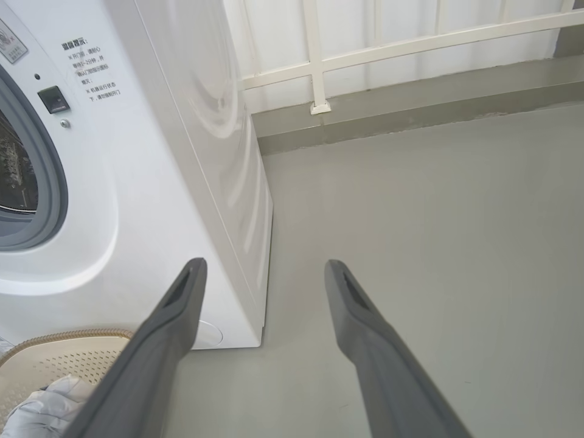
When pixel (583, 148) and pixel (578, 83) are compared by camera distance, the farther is pixel (578, 83).
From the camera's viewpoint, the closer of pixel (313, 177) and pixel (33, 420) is pixel (33, 420).
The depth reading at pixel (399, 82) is 114.8 cm.
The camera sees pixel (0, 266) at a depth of 38.1 cm.
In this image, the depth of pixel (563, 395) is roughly 39.4 cm.
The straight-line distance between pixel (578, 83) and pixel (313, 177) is 81.3 cm.
